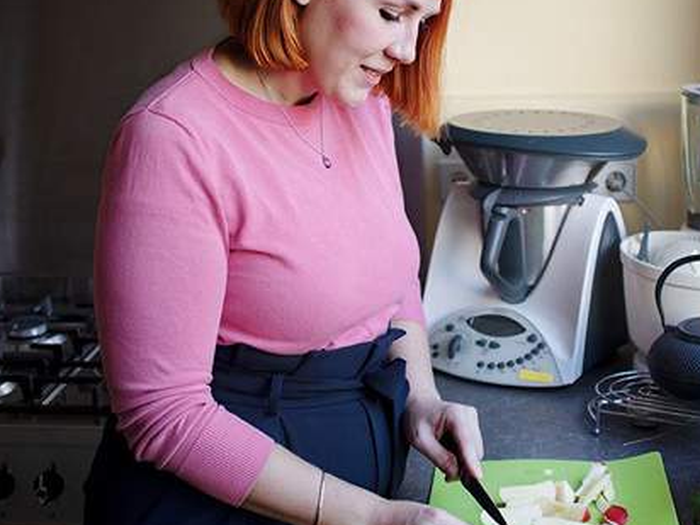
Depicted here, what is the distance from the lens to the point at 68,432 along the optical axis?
191cm

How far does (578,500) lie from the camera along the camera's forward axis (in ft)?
4.82

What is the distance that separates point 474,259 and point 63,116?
0.83 metres

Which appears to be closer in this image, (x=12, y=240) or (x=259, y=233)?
(x=259, y=233)

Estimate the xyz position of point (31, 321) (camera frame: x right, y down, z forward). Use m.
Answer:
(-0.53, 0.10, 2.26)

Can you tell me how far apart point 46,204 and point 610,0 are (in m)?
1.05

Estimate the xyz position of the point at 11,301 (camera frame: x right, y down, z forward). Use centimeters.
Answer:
(-61, 7, 245)

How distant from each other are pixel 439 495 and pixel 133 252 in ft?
1.54

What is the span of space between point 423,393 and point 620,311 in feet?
1.68

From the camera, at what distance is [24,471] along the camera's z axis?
6.36 ft

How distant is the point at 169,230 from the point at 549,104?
1.10 m

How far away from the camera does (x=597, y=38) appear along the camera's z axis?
222 centimetres

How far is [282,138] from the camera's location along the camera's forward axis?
1.44 m

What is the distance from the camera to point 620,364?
79.0 inches

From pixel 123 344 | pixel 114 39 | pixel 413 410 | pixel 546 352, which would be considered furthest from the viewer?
pixel 114 39

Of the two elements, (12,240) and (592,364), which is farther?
(12,240)

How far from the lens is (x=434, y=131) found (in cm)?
163

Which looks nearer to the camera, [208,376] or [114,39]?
[208,376]

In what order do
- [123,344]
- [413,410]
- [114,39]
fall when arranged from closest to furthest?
1. [123,344]
2. [413,410]
3. [114,39]

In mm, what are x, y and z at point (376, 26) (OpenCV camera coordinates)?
(27, -243, 1382)

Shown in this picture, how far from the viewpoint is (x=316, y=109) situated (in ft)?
4.90

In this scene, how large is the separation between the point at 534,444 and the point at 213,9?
40.1 inches

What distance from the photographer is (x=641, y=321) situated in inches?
73.7
